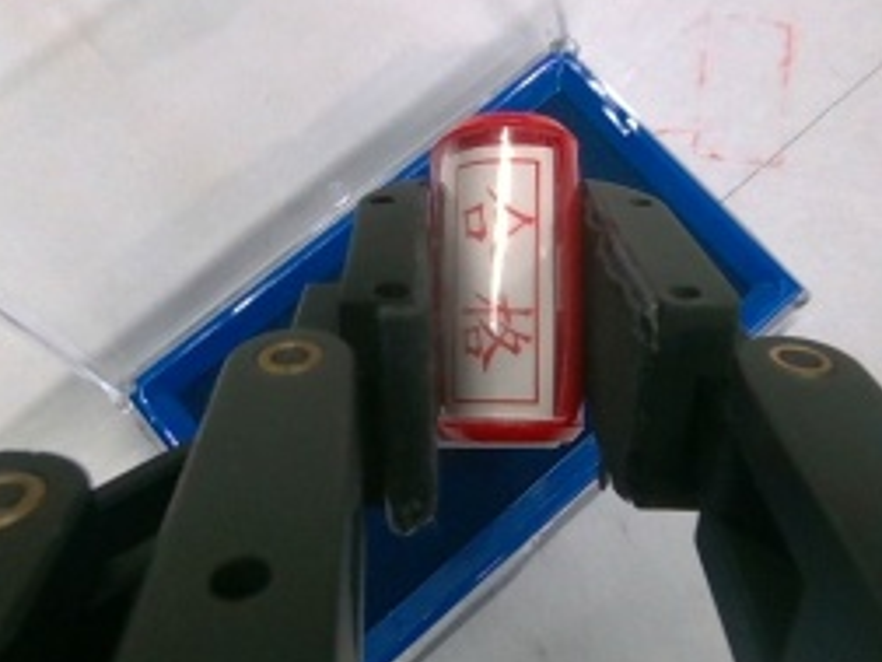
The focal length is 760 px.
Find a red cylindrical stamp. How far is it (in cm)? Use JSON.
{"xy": [505, 162], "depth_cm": 10.6}
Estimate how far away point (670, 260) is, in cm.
9.1
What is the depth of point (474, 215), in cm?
10.7
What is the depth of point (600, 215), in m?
0.105
